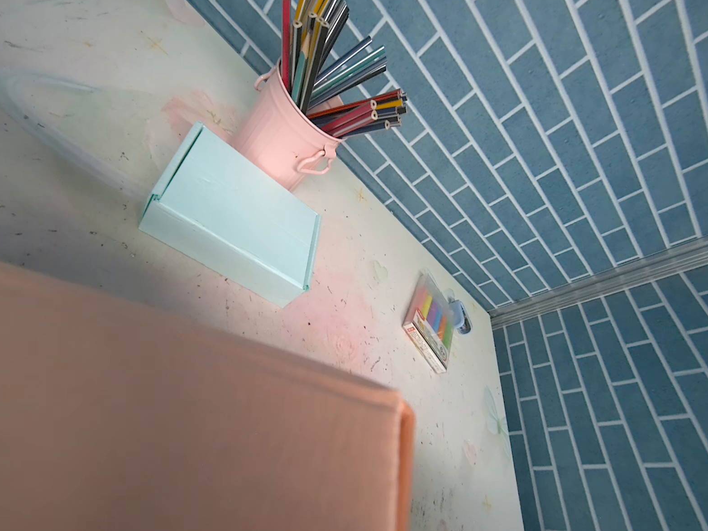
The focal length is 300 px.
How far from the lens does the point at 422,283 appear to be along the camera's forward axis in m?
0.560

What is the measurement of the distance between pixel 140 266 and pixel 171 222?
0.042 metres

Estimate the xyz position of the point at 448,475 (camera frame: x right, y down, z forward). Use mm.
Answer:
(130, 274, 424)

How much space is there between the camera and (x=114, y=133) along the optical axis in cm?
26.9

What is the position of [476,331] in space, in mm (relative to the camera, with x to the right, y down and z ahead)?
(272, 139, 696)

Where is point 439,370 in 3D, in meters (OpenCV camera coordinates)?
(0.135, 0.159, 0.495)

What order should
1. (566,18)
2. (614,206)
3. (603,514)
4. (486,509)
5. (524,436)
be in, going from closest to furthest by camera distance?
(566,18), (486,509), (603,514), (614,206), (524,436)

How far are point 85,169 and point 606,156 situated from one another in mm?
696

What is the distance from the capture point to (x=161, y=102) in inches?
12.59

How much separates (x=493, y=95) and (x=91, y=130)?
511mm

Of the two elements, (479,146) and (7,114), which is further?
(479,146)

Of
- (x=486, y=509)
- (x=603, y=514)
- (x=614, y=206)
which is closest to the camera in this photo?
(x=486, y=509)

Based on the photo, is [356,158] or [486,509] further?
[356,158]

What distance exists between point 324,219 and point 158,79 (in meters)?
0.244

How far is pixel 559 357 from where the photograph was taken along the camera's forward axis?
0.696m

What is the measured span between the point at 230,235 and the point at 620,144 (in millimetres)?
601

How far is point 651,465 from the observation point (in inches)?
19.89

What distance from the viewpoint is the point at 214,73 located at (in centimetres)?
40.0

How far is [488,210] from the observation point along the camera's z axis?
2.059 feet

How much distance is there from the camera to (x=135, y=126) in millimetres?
287

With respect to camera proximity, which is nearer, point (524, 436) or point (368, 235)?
point (368, 235)

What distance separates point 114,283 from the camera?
8.73 inches

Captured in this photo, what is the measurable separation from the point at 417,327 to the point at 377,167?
29.3cm
